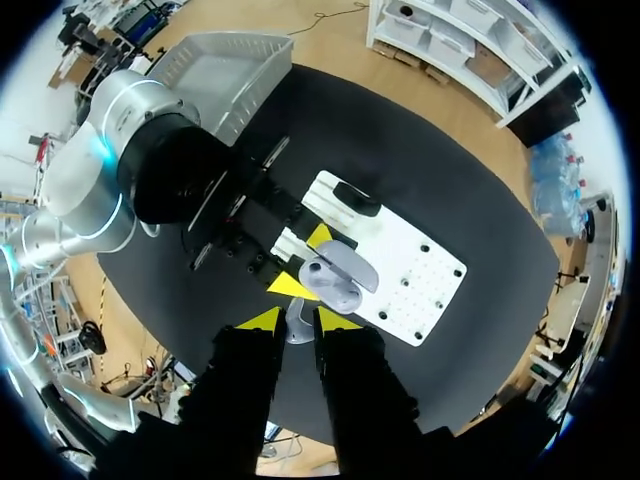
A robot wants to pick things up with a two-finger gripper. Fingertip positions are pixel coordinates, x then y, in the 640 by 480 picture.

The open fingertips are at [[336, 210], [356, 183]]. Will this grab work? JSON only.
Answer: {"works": true}

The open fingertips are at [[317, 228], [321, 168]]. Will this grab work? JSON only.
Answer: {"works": false, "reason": "misses"}

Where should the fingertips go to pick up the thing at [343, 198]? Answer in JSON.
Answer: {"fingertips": [[346, 215], [363, 188]]}

